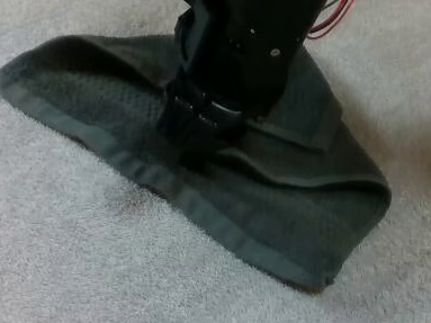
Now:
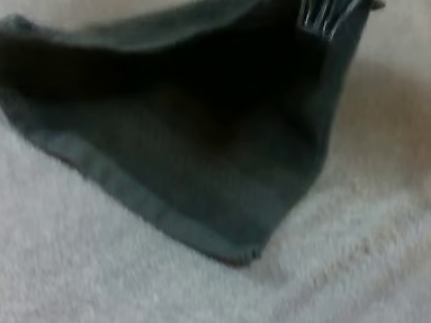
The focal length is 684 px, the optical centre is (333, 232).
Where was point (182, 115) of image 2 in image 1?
[262, 151]
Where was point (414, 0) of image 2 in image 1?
out of view
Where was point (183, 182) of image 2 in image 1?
[262, 214]
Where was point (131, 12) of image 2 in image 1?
hidden
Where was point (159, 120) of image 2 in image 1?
[240, 156]
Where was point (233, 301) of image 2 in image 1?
out of view
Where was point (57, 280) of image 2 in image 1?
[146, 303]
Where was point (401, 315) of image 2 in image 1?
out of view
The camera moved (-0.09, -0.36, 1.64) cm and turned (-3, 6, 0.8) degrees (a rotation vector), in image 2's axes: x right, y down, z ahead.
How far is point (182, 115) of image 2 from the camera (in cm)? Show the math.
In image 1: (262, 151)
Lens distortion: small
Corrected for the turn = (262, 151) rotated by (3, -6, -0.8) degrees = (186, 114)
Shift in x = 186 - 182 = 4 px, too small to triangulate
Depth by eye: about 48.8 cm
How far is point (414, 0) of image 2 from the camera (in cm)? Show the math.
In image 1: out of view, so can't triangulate
Depth by eye: about 66.6 cm
